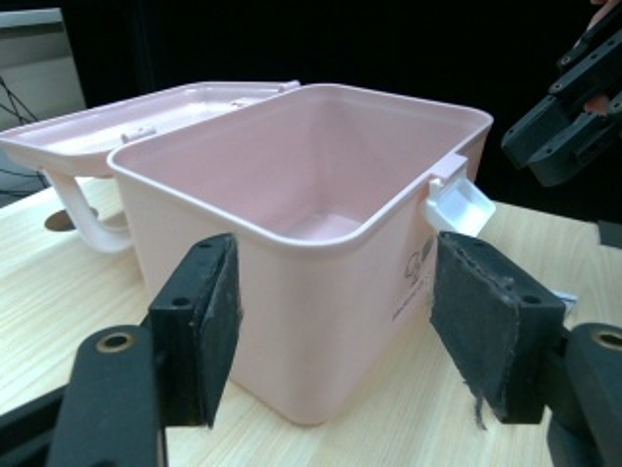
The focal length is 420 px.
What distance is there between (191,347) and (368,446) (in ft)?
0.62

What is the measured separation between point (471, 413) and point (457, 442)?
0.87 inches

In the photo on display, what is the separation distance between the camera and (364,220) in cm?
40.8

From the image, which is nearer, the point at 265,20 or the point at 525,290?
the point at 525,290

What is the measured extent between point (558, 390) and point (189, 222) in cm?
16.2

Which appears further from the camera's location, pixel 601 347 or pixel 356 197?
pixel 356 197

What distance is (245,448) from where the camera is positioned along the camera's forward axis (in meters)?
0.22

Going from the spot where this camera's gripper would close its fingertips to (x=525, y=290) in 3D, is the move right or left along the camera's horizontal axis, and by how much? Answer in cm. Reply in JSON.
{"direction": "right", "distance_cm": 3.0}

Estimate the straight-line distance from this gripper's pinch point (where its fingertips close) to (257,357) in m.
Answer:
0.12

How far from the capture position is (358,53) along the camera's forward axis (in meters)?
1.00

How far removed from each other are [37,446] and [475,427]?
0.23 meters

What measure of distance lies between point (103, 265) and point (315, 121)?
22.2 cm

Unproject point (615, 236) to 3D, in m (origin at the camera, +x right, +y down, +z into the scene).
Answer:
(0.287, 0.003, 0.400)

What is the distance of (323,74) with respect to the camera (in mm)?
1078

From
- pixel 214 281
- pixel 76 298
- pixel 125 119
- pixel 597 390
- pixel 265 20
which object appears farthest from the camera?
pixel 265 20

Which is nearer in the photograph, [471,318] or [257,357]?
[471,318]

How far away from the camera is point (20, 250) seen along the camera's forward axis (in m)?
0.37

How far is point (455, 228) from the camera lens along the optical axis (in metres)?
0.22

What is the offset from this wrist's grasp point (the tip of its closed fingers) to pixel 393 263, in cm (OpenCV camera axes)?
(3.4, 0.8, 10.4)

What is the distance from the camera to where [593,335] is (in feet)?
0.21

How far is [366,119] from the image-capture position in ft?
1.18

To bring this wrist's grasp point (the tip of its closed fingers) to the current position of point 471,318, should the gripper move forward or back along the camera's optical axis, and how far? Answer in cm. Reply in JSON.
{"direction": "back", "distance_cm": 3.0}

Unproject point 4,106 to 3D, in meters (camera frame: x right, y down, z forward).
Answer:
(-0.981, -0.408, 1.328)

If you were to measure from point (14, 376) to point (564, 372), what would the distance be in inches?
11.94

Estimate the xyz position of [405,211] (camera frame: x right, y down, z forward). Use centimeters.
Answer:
(4.5, -1.1, 20.3)

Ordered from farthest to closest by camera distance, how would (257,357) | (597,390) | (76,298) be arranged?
1. (76,298)
2. (257,357)
3. (597,390)

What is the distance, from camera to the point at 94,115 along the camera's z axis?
37.9cm
